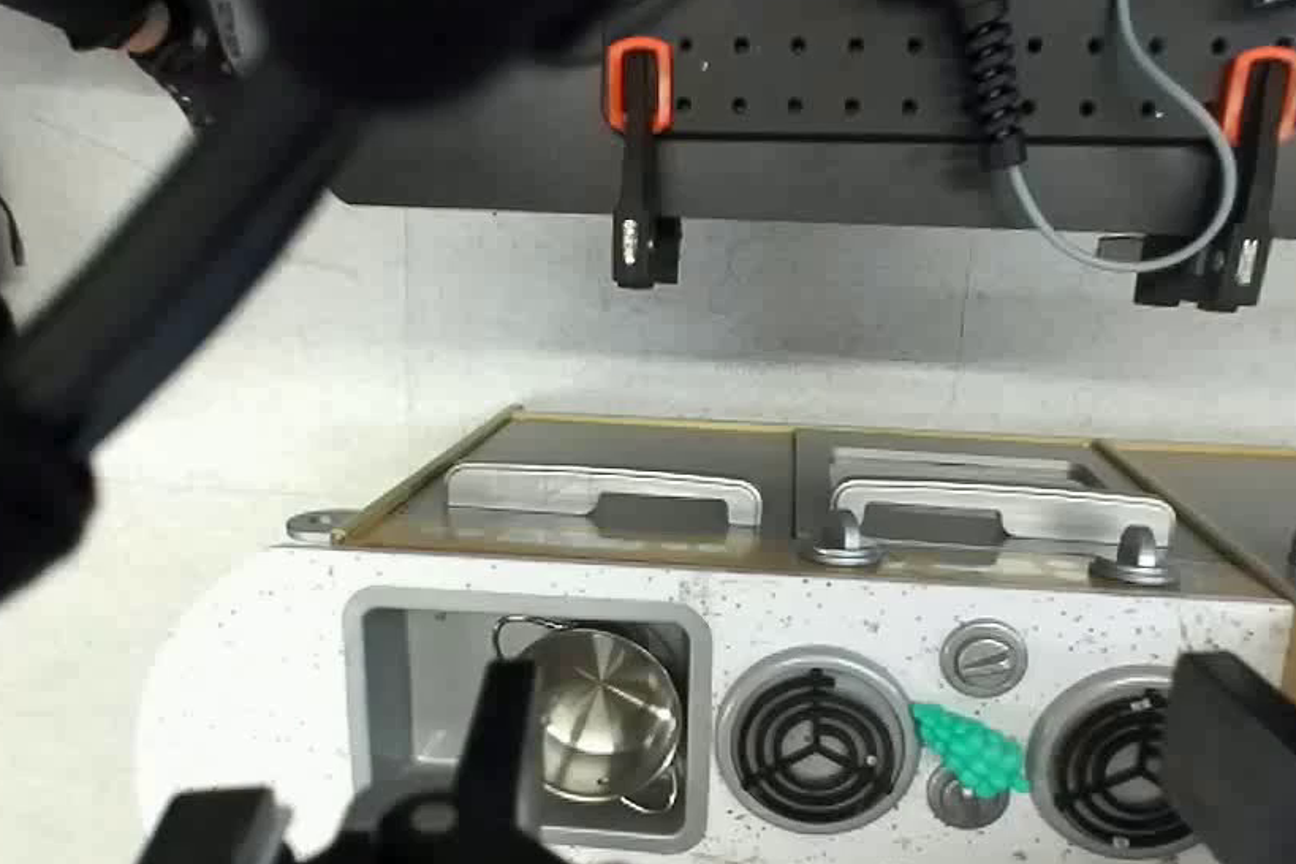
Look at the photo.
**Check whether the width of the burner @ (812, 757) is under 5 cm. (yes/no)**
No

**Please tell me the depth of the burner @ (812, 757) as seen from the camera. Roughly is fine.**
78 cm

